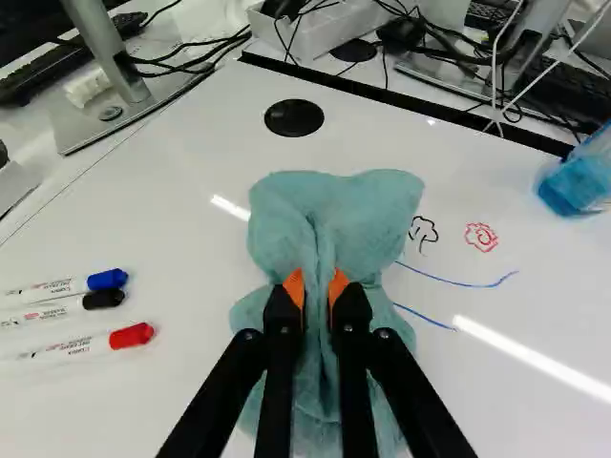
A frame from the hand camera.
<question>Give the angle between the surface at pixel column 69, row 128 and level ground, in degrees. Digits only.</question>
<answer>3</answer>
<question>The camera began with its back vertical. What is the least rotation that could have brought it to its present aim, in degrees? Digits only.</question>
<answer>60</answer>
